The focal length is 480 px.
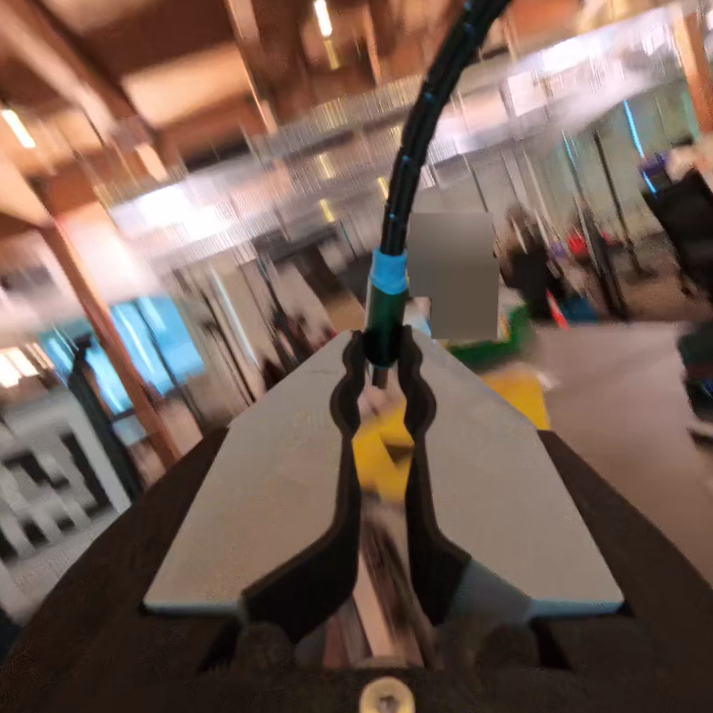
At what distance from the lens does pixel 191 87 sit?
187.03 inches

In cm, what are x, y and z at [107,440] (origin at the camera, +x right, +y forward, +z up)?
(-38.4, 76.9, -13.4)

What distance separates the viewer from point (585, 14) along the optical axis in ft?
15.914

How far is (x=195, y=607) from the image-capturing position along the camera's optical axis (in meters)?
0.063

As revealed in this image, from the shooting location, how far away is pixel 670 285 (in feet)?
15.417

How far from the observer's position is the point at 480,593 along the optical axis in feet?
0.211

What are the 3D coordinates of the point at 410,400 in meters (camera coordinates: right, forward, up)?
(0.013, 0.112, -0.011)

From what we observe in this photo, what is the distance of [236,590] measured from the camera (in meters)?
0.065

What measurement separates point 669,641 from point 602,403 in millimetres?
705

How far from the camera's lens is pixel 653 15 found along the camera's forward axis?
4950 mm

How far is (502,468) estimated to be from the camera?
83 millimetres

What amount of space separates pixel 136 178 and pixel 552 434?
17.872ft

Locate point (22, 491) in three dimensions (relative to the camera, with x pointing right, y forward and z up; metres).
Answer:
(-0.479, 0.719, -0.200)

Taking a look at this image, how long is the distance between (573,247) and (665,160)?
3.995ft

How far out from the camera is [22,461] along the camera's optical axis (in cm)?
72.5
